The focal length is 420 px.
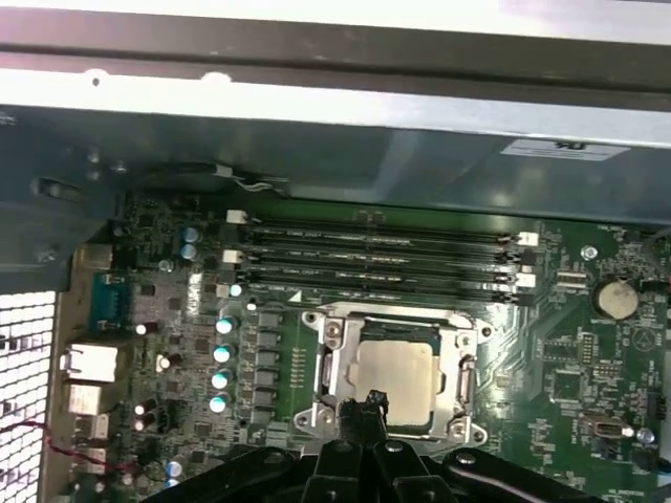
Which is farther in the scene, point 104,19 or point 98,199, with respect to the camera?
point 98,199

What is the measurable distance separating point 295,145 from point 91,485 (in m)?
0.211

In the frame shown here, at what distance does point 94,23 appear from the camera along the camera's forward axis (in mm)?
78

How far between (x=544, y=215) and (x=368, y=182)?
104 mm

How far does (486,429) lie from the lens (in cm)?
22.3

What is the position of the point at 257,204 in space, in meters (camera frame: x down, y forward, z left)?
(-0.029, 0.229, 0.042)

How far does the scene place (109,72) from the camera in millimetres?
79

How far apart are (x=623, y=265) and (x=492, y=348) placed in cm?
8.5

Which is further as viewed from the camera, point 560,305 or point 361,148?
point 560,305

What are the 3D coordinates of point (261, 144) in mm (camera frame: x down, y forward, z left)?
(-40, 146, 26)

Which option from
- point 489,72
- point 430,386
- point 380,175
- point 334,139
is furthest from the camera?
point 430,386

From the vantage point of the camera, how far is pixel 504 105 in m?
0.076

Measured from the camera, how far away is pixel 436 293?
0.224 meters

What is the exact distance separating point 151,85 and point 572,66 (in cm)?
7.8

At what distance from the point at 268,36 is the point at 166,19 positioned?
0.020 meters

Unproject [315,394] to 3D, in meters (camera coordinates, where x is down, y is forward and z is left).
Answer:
(0.073, 0.220, 0.010)

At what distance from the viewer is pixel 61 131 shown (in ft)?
0.448

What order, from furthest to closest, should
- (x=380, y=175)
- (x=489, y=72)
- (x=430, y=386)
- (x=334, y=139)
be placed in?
(x=430, y=386) > (x=380, y=175) > (x=334, y=139) > (x=489, y=72)

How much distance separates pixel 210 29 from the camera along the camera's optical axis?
0.077 meters

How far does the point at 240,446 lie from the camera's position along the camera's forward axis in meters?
0.226

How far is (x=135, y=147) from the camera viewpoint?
154mm

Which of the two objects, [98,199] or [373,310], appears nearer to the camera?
[98,199]

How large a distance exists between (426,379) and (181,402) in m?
0.133
